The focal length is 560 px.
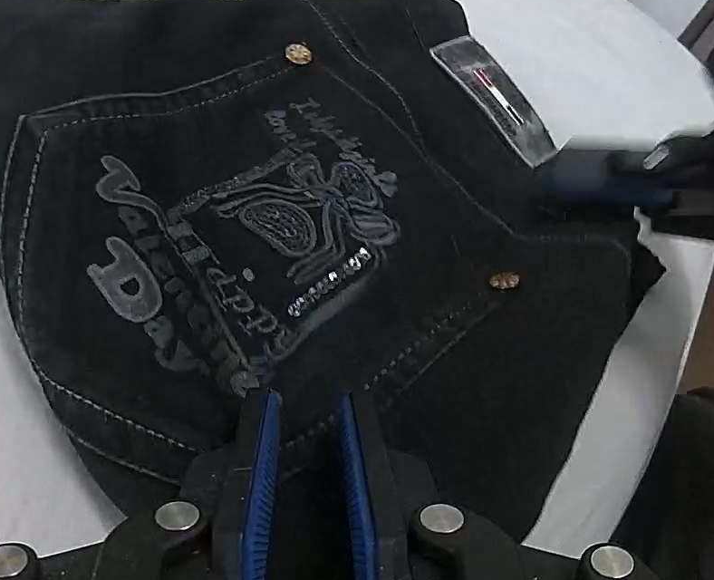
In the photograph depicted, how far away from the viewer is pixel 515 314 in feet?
0.580

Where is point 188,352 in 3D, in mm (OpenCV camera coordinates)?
(-38, 14, 123)

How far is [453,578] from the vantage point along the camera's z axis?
6.6cm

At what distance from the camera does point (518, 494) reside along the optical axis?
14.4 cm

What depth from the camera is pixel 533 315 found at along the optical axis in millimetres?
179

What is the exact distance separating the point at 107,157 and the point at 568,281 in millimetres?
155

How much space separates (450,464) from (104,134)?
4.96 inches

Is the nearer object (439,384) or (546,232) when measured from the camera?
(439,384)

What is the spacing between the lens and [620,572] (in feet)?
0.209

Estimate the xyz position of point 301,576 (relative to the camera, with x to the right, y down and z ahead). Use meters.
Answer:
(-0.011, 0.061, 0.111)

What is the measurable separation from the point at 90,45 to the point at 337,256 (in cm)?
10.3

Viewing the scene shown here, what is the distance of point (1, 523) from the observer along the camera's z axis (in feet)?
0.367

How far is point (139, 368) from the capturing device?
0.388ft

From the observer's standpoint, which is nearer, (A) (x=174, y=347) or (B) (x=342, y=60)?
(A) (x=174, y=347)

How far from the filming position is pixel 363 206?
17.2 cm

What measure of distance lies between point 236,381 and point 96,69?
0.104m

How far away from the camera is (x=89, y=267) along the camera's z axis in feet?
0.396

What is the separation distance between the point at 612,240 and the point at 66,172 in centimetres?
20.0

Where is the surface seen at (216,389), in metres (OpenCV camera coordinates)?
(-0.031, 0.022, 0.123)
